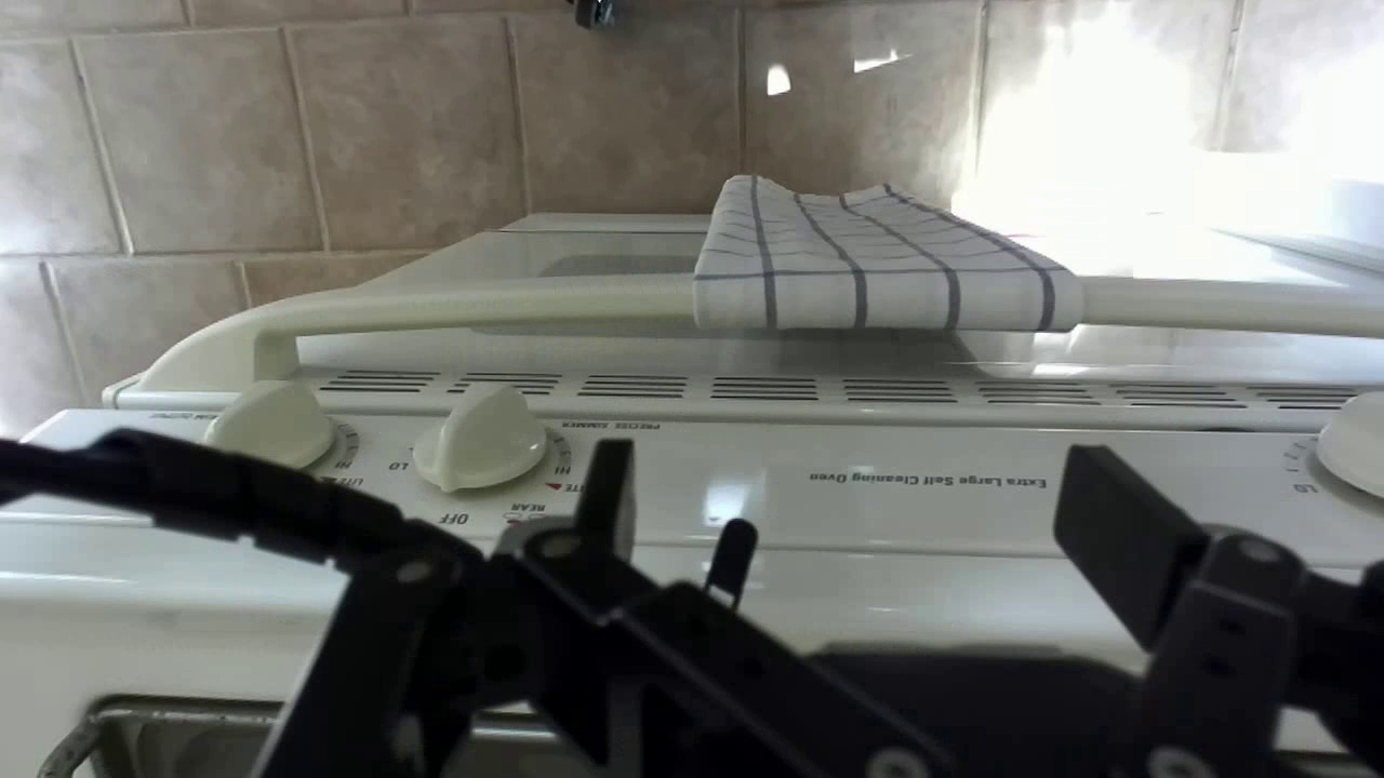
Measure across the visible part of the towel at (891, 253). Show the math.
Physical size: about 15.8 cm
Edge pixels: (701, 251), (1044, 256)
Apparent size = sqrt((1044 - 701)^2 + (256 - 251)^2) = 343 px
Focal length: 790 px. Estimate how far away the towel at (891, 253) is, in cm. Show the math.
Depth = focal length * physical size / apparent size = 790 * 15.8 / 343 = 36.4 cm
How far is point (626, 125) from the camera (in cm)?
110.8
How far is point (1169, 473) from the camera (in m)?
0.30
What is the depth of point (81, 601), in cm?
26.0
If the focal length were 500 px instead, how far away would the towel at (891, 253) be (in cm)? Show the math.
Depth = focal length * physical size / apparent size = 500 * 15.8 / 343 = 23.0 cm
